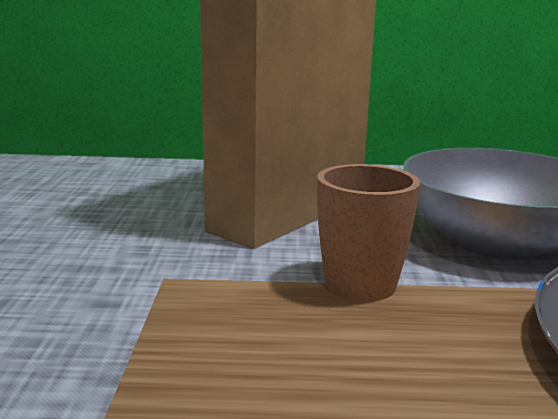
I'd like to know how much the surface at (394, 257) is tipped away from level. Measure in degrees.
82
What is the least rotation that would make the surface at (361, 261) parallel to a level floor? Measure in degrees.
82
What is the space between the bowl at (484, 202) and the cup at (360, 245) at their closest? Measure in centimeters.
3.3
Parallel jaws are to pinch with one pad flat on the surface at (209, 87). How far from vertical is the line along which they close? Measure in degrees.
90
